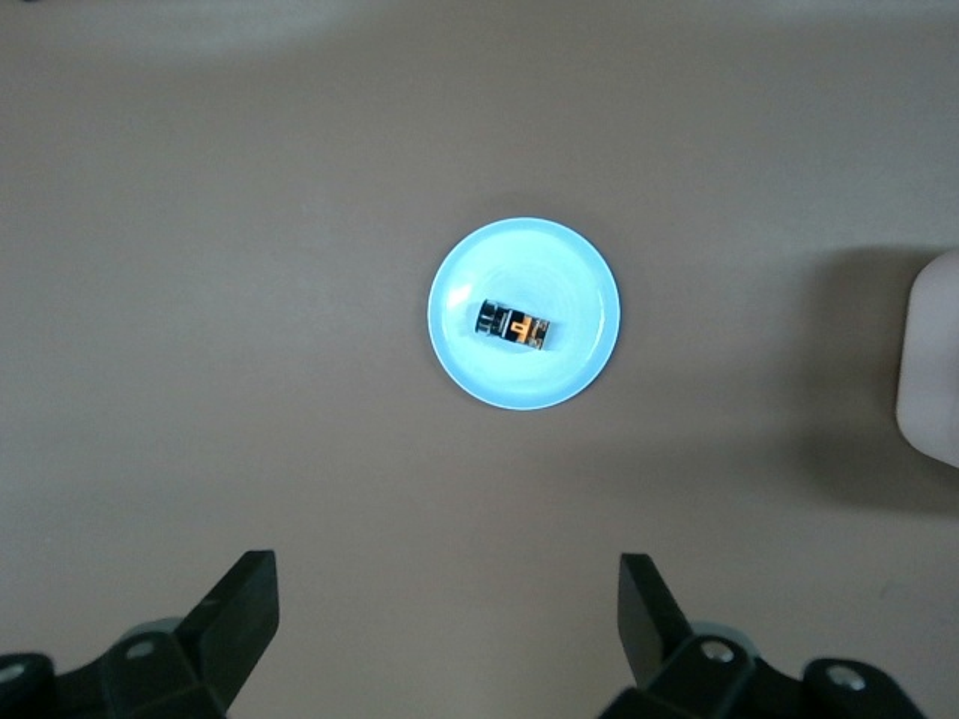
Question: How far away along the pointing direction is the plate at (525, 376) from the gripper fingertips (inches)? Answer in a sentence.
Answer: The gripper's remaining advance to be level with the plate at (525, 376) is 16.5 in.

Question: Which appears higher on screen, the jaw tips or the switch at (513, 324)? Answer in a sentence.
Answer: The switch at (513, 324) is higher in the image.

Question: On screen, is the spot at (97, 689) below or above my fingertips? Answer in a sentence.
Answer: The spot at (97, 689) appears below the fingertips in the frame.

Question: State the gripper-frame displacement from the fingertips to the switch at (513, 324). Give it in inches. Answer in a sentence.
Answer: In the end effector's own frame, reaching the switch at (513, 324) takes a move of 1.4 in to the right, 2.7 in up and 15.2 in forward.

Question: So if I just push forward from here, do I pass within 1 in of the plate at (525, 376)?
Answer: no

